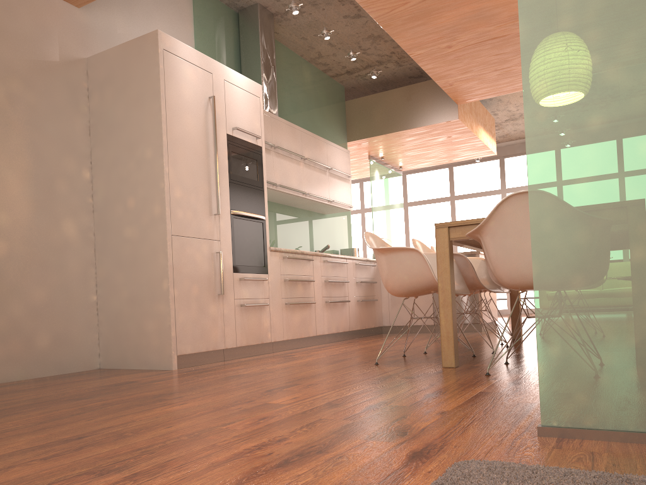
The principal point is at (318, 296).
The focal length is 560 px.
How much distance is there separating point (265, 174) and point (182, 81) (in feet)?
3.53

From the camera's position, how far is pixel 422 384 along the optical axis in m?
2.53

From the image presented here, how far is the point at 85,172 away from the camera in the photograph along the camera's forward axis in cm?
402

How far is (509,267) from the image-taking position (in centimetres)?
270

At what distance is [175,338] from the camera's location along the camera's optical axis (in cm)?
372

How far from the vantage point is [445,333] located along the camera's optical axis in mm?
3113

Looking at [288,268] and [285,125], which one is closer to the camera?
[288,268]

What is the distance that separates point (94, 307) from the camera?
13.2ft

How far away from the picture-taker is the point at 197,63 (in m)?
4.05

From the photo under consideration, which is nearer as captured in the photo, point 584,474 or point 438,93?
point 584,474

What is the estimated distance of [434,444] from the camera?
1.48m

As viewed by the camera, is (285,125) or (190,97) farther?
(285,125)

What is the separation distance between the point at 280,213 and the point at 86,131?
2.50m

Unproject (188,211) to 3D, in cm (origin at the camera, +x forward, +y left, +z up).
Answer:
(389, 91, 60)

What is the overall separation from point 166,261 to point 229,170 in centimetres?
101

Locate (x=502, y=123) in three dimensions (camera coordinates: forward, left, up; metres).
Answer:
(9.73, -3.21, 3.02)

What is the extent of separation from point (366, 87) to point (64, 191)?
513 centimetres

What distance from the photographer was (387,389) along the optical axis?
2432 mm

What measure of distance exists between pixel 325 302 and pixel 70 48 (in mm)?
3011

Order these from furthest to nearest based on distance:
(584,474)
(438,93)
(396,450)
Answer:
(438,93), (396,450), (584,474)

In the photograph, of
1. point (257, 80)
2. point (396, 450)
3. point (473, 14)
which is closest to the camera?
point (396, 450)

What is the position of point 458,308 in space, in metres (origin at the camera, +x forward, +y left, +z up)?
(6.25, -1.57, -0.13)

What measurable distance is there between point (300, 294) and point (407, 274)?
75.3 inches
